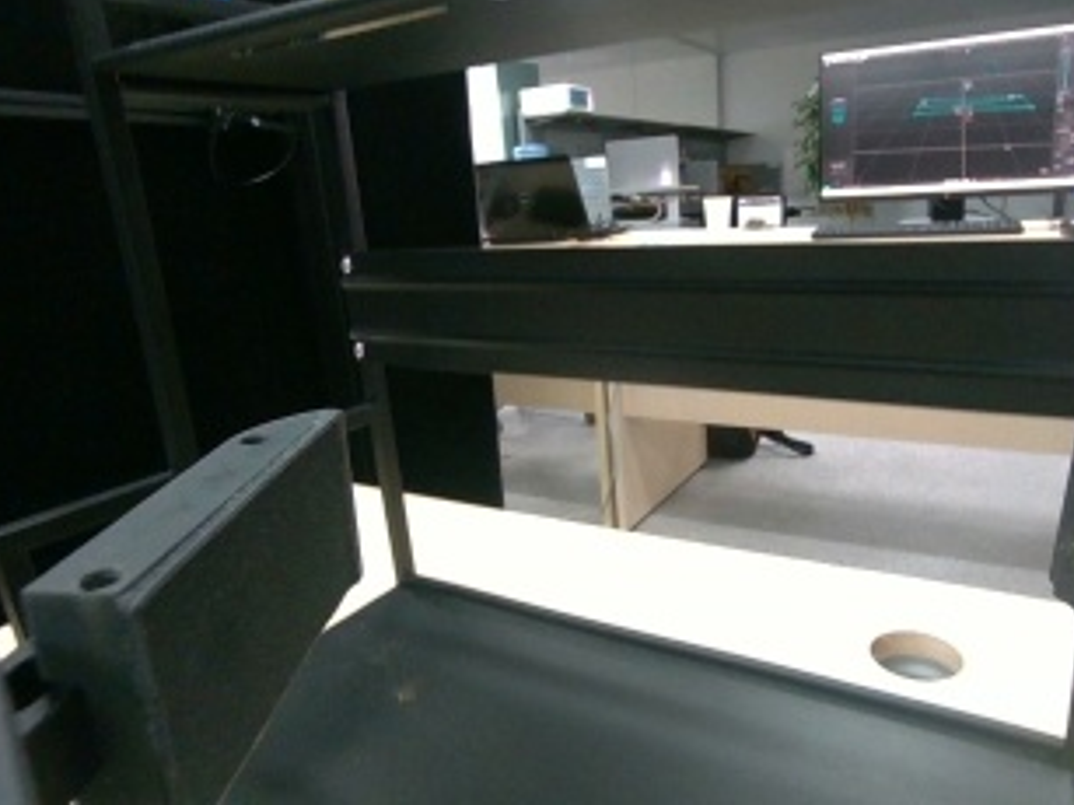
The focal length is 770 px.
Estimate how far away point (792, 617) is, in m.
0.38
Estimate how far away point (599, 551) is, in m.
0.46
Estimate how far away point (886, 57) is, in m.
1.92
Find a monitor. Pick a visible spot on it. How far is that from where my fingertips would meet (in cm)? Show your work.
Where the fingertips would meet: at (696, 430), depth: about 11.2 cm
Monitor: at (963, 113), depth: about 186.3 cm
Forward = object depth - fingertip depth = 186.3 - 11.2 = 175.1 cm
Right of the fingertips: about 79.6 cm
Down from the fingertips: about -67.5 cm
Total distance = sqrt(forward^2 + right^2 + down^2) = sqrt(175.1^2 + 79.6^2 + (-67.5)^2) = 203.8 cm
